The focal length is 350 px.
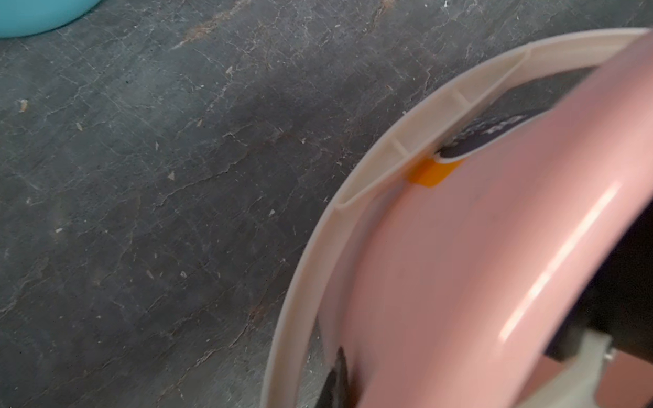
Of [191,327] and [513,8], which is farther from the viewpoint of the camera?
[513,8]

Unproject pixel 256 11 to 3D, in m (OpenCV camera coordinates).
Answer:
(-0.057, -0.152, 0.303)

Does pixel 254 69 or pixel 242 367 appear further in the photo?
pixel 254 69

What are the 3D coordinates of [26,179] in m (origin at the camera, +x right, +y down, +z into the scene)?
(-0.203, -0.016, 0.270)

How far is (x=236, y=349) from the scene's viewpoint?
0.829 feet

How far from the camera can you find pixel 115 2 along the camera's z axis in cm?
29.8

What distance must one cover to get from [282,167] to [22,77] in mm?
194

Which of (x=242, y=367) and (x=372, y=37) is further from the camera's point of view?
(x=372, y=37)

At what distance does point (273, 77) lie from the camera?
0.292 m

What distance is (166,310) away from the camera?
256 mm

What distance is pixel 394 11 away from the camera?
0.310 metres

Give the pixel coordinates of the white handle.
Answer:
(355, 187)

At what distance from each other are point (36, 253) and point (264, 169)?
0.512ft

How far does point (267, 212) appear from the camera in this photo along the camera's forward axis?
0.271 m

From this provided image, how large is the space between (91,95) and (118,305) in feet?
0.476

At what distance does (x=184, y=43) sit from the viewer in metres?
0.294

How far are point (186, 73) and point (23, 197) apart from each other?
0.441 ft

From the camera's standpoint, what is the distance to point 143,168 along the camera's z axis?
0.274 meters
